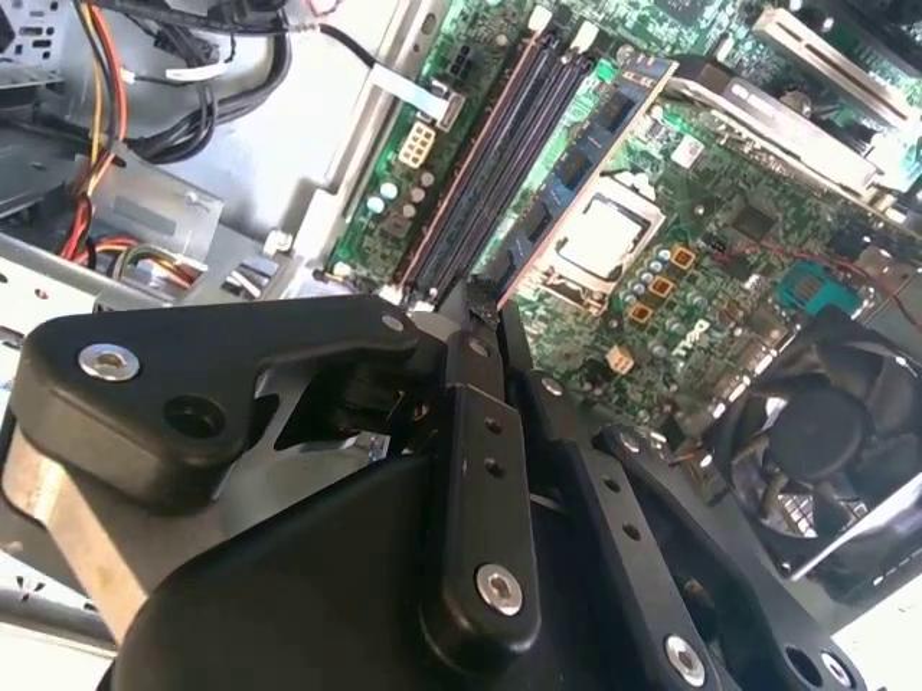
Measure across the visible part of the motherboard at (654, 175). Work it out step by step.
True span ≈ 24.7 cm
Edge pixels: (425, 62), (876, 285)
Span in pixels = √((876 − 425)² + (285 − 62)²) = 503 px
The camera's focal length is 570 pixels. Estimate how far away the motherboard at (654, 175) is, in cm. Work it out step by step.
Depth = focal length × true span / span in pixels = 570 × 24.7 / 503 = 28.0 cm
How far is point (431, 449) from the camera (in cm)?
9.2
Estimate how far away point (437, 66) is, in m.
0.259
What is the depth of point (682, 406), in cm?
34.9
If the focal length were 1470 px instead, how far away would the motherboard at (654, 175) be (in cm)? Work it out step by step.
Depth = focal length × true span / span in pixels = 1470 × 24.7 / 503 = 72.2 cm
